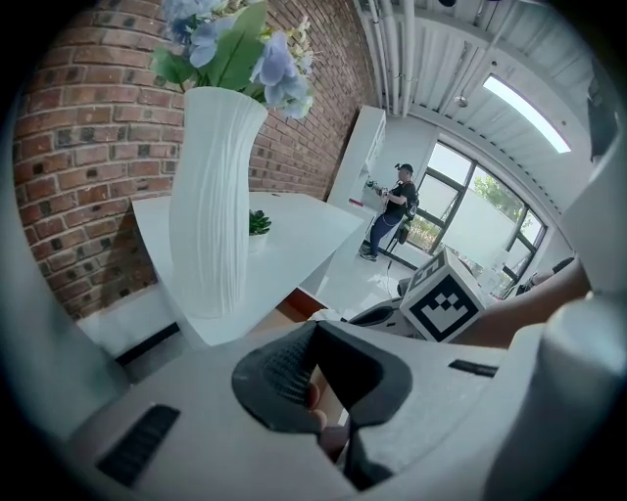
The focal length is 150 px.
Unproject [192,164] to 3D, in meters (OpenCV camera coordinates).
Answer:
(-0.095, -0.066, 0.086)

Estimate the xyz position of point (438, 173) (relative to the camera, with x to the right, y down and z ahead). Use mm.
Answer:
(2457, -1528, 2247)

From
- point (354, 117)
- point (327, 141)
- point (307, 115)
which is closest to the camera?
point (307, 115)

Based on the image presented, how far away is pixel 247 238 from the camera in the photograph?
16.2 centimetres

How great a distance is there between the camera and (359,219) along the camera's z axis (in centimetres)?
114.0

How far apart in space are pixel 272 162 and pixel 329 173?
96.2cm

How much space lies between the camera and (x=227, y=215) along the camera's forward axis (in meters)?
0.119

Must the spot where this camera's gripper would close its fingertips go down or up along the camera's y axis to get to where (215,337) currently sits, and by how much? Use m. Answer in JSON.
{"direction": "down", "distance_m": 0.051}

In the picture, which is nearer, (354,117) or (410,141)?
(354,117)

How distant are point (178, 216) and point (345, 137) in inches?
76.44

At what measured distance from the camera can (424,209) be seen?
8.438 ft

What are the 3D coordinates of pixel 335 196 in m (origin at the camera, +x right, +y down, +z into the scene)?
(0.250, -0.658, 1.730)

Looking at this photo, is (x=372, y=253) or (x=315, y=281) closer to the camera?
(x=315, y=281)

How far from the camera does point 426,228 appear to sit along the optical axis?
2.631 metres

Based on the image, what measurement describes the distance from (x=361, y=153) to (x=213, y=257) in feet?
6.028

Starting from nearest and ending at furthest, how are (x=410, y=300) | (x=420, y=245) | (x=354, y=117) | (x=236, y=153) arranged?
1. (x=236, y=153)
2. (x=410, y=300)
3. (x=354, y=117)
4. (x=420, y=245)

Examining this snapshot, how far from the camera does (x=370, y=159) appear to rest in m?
1.665

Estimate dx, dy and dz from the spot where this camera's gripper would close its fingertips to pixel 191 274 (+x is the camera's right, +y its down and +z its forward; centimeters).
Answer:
(-13.2, -2.9, 1.3)

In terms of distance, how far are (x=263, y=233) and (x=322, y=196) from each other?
1.588 meters

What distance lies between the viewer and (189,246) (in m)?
0.110

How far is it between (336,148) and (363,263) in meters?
1.685

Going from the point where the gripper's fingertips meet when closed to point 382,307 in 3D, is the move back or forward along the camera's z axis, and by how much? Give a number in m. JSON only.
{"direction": "forward", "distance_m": 0.101}

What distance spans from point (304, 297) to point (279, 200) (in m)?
0.595

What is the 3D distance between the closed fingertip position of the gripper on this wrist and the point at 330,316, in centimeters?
14.4

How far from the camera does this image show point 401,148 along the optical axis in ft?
7.383

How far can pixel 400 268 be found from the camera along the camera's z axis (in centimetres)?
265.6
